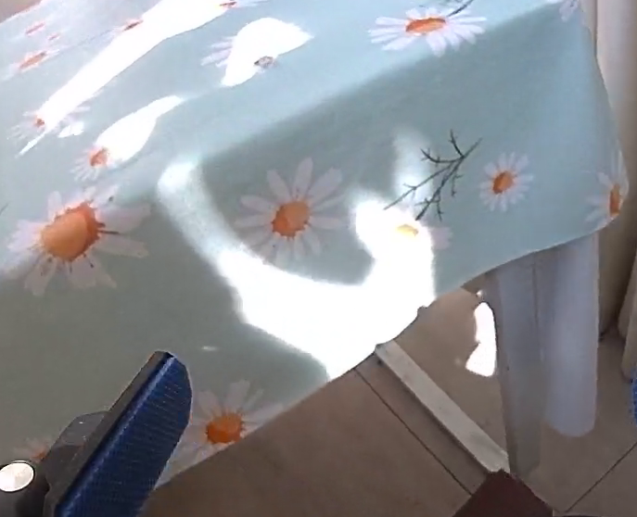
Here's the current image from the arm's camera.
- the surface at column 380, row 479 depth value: 854 millimetres
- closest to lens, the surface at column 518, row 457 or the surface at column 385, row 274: the surface at column 385, row 274
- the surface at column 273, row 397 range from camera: 324 millimetres
